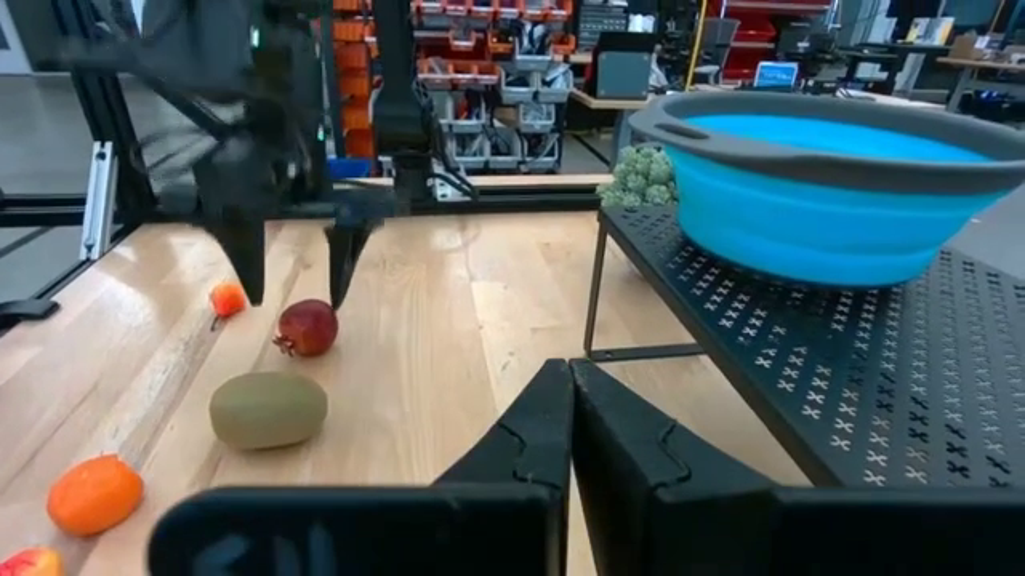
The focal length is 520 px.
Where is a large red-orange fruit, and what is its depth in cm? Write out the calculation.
Pixel: (308, 322)
Edges: (278, 321), (336, 335)
Size in pixels = √((336 - 278)² + (335 - 321)²) = 60 px
Real size ≈ 4.7 cm
Depth = focal length · real size / size in pixels = 520 · 4.7 / 60 = 40.7 cm
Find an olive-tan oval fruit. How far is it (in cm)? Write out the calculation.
Pixel: (268, 405)
Edges: (269, 373), (269, 447)
Size in pixels = 447 - 373 = 74 px
Real size ≈ 4.8 cm
Depth = focal length · real size / size in pixels = 520 · 4.8 / 74 = 33.7 cm
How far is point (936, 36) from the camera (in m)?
4.38
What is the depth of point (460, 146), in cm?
237.4
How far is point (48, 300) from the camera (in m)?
0.49
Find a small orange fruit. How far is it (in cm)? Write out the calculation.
Pixel: (93, 498)
Edges: (68, 471), (119, 522)
Size in pixels = √((119 - 68)² + (522 - 471)²) = 72 px
Real size ≈ 4.1 cm
Depth = focal length · real size / size in pixels = 520 · 4.1 / 72 = 29.6 cm
